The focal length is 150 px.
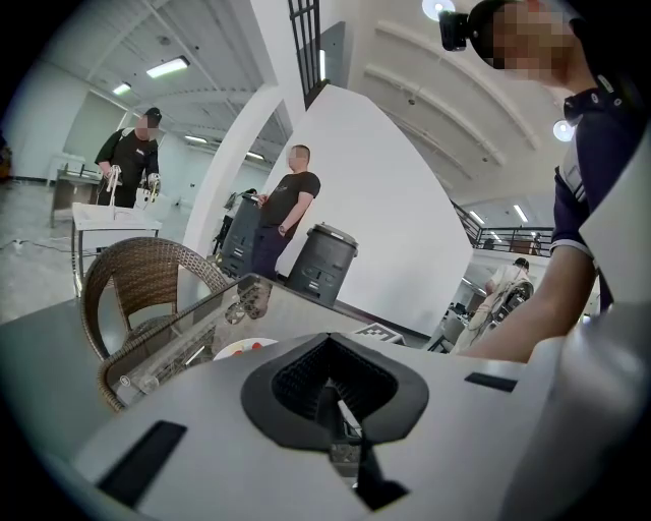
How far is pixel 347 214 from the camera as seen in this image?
2135 millimetres

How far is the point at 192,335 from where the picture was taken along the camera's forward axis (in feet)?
0.739

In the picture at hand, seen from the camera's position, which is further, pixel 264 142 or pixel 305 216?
pixel 264 142

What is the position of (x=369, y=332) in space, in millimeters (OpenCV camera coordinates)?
(64, 109, 215)

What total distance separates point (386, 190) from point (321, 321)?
2207 mm

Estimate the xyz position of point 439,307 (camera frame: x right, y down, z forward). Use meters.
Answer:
(2.092, 0.888, 2.412)

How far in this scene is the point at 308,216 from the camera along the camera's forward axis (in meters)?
2.110

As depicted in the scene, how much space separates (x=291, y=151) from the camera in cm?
118.0

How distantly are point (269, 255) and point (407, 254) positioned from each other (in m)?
2.031

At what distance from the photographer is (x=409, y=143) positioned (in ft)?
6.590

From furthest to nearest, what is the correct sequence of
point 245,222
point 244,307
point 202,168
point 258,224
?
point 202,168 → point 245,222 → point 258,224 → point 244,307

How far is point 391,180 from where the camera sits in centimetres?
208.9

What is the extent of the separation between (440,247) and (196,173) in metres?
6.867

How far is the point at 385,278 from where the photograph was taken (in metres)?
2.283

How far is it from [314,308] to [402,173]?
246.5cm

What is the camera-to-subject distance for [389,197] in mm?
2124

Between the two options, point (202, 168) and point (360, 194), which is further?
point (202, 168)

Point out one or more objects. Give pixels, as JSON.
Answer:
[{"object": "plate", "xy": [244, 349]}]
